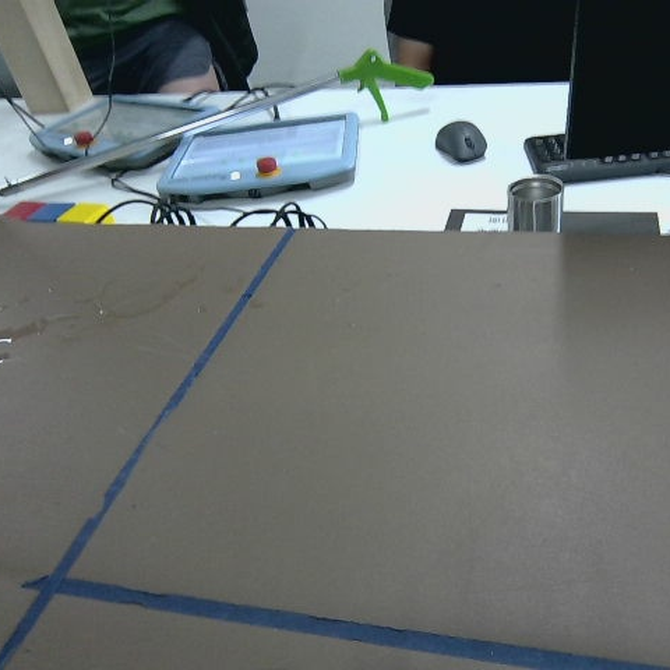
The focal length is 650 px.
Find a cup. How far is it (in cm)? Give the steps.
Location: (532, 196)
Edges: (508, 203), (561, 203)
Size in pixels = 561 − 508 = 53 px
Actual size ≈ 5.2 cm
Depth = focal length × actual size / size in pixels = 650 × 5.2 / 53 = 63.8 cm
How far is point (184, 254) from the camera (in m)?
0.65
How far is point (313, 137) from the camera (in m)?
1.03
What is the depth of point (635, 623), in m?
0.33
